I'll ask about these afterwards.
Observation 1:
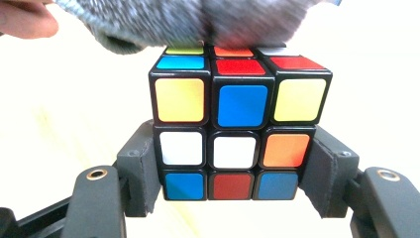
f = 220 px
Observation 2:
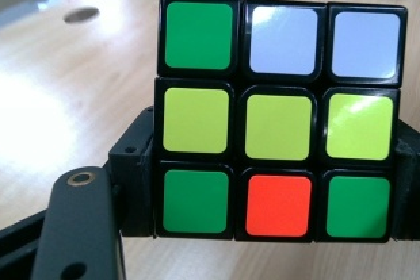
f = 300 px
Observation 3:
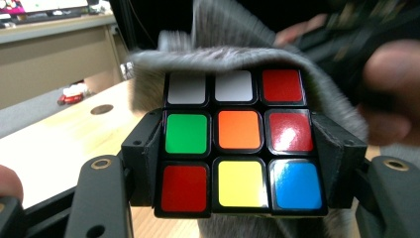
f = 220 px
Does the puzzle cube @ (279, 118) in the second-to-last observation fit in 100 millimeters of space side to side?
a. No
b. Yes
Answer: b.
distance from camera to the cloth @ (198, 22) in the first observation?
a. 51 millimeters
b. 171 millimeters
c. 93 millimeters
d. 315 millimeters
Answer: c.
